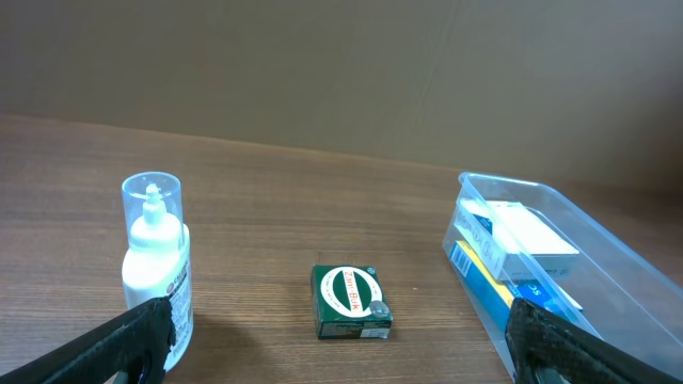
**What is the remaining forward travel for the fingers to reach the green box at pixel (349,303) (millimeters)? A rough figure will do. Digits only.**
152

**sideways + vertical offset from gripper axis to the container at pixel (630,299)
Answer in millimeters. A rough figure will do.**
right 267, down 157

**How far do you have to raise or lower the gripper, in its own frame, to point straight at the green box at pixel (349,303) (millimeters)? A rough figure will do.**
down 142

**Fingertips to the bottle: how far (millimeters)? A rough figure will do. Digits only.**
145

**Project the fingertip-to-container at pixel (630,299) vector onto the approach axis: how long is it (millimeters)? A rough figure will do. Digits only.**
173

